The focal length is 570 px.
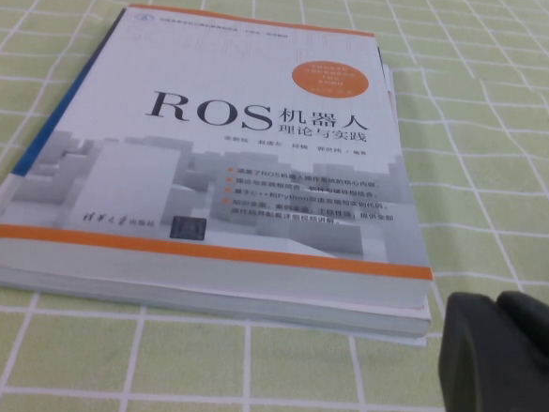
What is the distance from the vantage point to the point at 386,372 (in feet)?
0.828

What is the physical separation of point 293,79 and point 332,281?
179mm

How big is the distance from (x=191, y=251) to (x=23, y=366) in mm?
88

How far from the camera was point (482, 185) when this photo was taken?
0.358 metres

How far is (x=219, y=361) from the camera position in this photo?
0.838 feet

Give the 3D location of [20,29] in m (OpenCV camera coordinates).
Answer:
(-0.216, -0.150, 0.494)

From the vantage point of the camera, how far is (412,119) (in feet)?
1.372

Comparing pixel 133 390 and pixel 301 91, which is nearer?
pixel 133 390

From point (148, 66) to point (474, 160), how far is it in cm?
22.7

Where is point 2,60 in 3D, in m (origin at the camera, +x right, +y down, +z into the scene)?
(-0.212, -0.113, 0.452)

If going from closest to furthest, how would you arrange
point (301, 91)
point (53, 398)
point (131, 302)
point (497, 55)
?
1. point (53, 398)
2. point (131, 302)
3. point (301, 91)
4. point (497, 55)

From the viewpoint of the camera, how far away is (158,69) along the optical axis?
1.273 ft

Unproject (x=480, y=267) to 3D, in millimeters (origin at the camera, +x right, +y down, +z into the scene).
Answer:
(109, 32, 304)

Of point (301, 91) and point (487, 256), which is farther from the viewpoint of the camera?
point (301, 91)

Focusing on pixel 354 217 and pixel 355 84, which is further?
pixel 355 84

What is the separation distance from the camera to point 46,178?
29.4 centimetres

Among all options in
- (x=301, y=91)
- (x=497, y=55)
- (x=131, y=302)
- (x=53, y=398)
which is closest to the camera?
(x=53, y=398)

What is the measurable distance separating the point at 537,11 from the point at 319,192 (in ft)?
1.448

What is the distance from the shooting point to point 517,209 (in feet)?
1.118

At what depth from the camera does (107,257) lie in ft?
0.867

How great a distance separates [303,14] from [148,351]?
0.401m

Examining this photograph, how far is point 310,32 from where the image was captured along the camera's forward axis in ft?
1.471

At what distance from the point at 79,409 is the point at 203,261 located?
0.260 ft
